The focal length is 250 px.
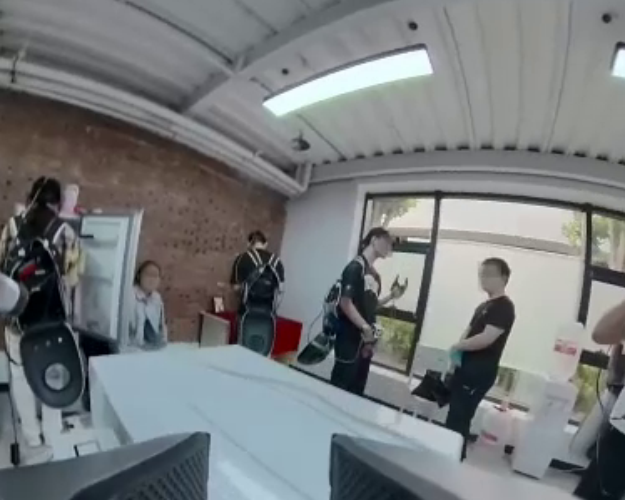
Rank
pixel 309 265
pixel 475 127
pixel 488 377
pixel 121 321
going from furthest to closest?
pixel 309 265
pixel 475 127
pixel 488 377
pixel 121 321

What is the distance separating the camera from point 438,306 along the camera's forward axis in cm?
276.4

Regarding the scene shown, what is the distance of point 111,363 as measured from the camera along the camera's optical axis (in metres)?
0.270

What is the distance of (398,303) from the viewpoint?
9.879 feet

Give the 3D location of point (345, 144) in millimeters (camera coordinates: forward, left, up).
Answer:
(3025, -394, 1248)

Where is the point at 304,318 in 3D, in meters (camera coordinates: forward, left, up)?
(3.393, 0.093, -0.940)

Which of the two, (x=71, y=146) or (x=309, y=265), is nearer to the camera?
(x=71, y=146)

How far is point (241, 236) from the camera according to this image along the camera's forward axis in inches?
126.85

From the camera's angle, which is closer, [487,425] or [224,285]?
[487,425]

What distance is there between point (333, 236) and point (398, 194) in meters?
1.008

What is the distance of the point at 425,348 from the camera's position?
95.72 inches

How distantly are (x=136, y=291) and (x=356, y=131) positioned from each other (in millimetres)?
2634

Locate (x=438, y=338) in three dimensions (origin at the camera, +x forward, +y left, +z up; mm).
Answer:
(2673, -1484, -951)

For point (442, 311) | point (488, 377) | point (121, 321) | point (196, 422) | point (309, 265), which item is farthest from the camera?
point (309, 265)

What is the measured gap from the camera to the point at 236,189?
3143mm

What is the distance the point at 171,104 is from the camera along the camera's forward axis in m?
2.366

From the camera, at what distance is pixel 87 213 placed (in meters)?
1.314

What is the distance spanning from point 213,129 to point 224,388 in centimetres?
323.3

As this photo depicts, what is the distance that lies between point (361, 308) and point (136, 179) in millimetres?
2364

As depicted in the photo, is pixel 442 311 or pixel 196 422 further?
pixel 442 311

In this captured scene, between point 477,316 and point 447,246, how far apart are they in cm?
147.4

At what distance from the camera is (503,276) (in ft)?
5.157

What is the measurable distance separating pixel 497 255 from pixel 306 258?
92.96 inches
